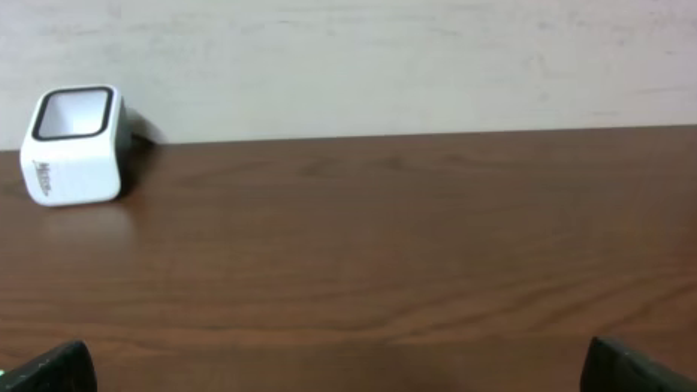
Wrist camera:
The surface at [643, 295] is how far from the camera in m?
about 0.355 m

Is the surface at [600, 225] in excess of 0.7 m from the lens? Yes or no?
no

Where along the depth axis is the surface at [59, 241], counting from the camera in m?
about 0.426 m

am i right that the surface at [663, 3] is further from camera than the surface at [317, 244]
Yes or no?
yes

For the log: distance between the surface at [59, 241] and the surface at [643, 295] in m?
about 0.481 m

